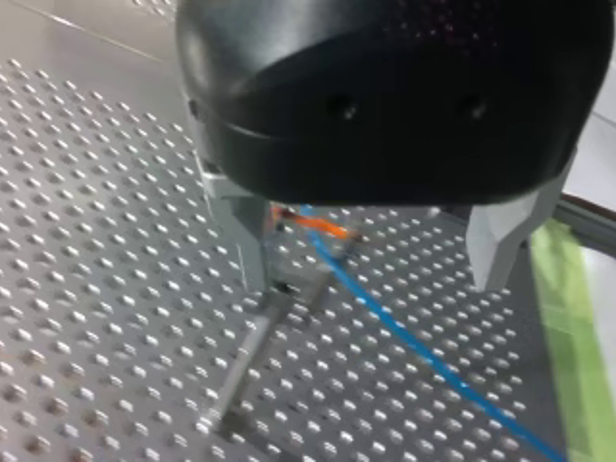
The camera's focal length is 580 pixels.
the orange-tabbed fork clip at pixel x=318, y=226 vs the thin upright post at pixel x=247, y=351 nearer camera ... thin upright post
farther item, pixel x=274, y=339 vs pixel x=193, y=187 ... pixel x=193, y=187
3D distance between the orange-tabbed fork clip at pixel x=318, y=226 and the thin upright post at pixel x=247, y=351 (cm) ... 18.2
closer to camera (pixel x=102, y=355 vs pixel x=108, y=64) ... pixel x=102, y=355
